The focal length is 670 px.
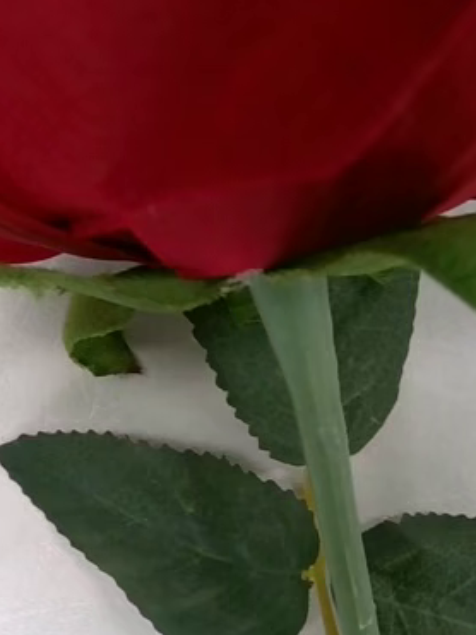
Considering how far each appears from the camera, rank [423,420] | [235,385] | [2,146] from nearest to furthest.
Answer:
[2,146]
[235,385]
[423,420]

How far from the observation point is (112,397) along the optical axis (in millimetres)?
108

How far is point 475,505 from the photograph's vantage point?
12.0cm

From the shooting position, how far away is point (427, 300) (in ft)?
0.371

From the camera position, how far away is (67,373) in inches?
4.20

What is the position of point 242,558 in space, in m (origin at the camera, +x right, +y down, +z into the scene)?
(0.001, 0.038, 0.104)

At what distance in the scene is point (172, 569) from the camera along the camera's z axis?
10.4cm

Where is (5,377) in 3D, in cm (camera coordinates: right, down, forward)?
(-3.8, 1.0, 10.5)

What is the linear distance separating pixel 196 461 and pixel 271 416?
0.014 meters

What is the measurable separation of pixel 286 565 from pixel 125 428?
3.5 cm

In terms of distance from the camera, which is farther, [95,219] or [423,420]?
[423,420]

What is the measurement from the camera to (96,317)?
9.2 centimetres

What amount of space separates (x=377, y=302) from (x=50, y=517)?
64 millimetres

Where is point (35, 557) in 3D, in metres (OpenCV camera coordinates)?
(-0.035, 0.042, 0.111)

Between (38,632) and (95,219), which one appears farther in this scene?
(38,632)

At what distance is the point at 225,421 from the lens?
11.1cm

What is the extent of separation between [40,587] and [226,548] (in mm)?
36

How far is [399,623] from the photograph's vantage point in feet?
0.369

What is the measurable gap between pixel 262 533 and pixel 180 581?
1.5 centimetres

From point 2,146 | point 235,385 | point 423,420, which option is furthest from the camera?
point 423,420

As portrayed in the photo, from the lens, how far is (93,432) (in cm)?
10.5

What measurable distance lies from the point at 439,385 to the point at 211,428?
0.039 m
